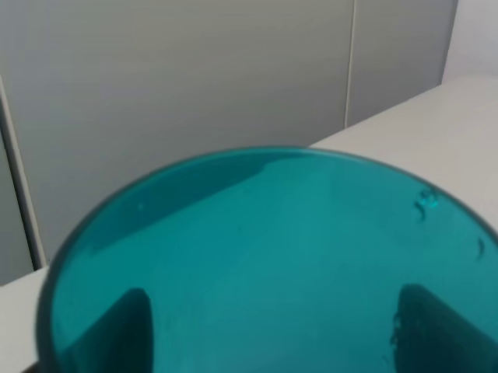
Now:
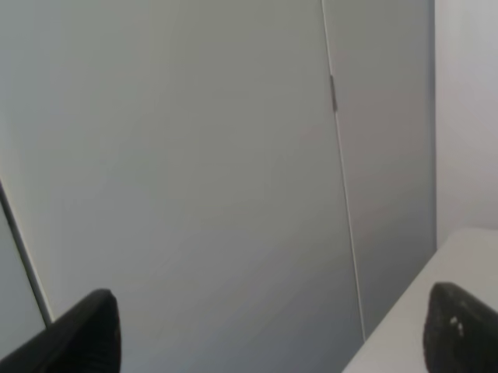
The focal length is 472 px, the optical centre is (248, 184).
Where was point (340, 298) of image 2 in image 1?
[334, 116]
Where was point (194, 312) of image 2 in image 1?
[168, 43]
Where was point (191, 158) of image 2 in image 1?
out of view
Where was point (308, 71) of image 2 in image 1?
out of view
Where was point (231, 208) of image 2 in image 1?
out of view
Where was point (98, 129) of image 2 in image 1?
out of view
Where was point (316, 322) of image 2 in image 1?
[303, 132]
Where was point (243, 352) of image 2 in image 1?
[218, 127]
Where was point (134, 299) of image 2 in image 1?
out of view
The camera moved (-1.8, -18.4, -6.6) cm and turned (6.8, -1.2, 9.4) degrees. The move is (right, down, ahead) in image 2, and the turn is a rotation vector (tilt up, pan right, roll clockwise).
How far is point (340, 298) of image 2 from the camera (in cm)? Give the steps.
Match in image 1: (334, 116)
Lens distortion: small
Corrected for the turn = (334, 116) rotated by (-6.8, 1.2, -9.4) degrees = (336, 158)
Parallax in y = 158 - 298 = -140 px
Pixels from centre = 158 - 184 = -26 px
Depth = (focal length * move down - pixels from centre * move ahead) / parallax = (472 * (-18.4) - (-26) * (-6.6)) / (-140) = (-8684.8 - 171.6) / (-140) = -8856.4 / (-140) = 63.3 cm
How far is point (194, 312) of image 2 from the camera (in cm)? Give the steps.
Match in image 1: (168, 43)
Lens distortion: small
Corrected for the turn = (168, 43) rotated by (-6.8, 1.2, -9.4) degrees = (163, 116)
Parallax in y = 116 - 312 = -196 px
Pixels from centre = 116 - 184 = -68 px
Depth = (focal length * move down - pixels from centre * move ahead) / parallax = (472 * (-18.4) - (-68) * (-6.6)) / (-196) = (-8684.8 - 448.8) / (-196) = -9133.6 / (-196) = 46.6 cm
